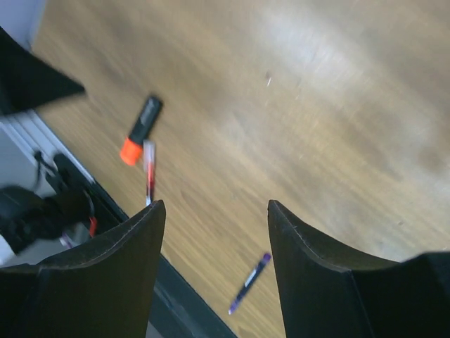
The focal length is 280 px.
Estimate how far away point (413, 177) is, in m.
0.28
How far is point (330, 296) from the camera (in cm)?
5.9
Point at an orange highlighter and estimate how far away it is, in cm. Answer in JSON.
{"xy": [131, 151], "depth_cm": 39.7}
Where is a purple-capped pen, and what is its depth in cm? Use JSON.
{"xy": [258, 269], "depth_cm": 36.2}
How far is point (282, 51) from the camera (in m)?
0.30
